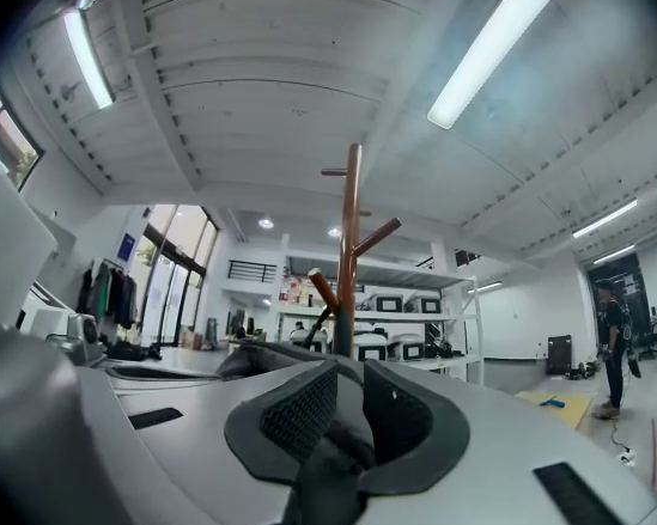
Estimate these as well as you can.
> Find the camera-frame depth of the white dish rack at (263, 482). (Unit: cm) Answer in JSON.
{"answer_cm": null}
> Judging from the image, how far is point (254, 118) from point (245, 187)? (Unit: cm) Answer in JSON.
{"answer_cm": 88}
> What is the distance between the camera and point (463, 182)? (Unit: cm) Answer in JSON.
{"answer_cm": 165}
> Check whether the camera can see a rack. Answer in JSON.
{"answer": true}
